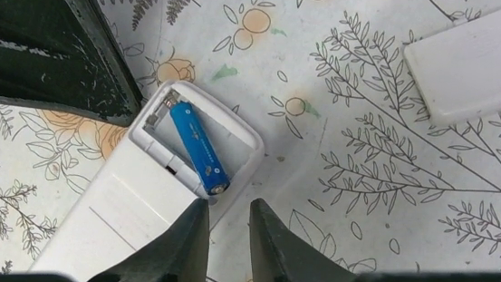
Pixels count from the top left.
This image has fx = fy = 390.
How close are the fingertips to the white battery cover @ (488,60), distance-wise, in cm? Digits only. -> 11.3
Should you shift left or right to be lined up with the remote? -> left
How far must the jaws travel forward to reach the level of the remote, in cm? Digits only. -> 0.7
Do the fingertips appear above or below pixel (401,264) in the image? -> above
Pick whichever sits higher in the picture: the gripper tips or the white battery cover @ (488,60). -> the white battery cover @ (488,60)
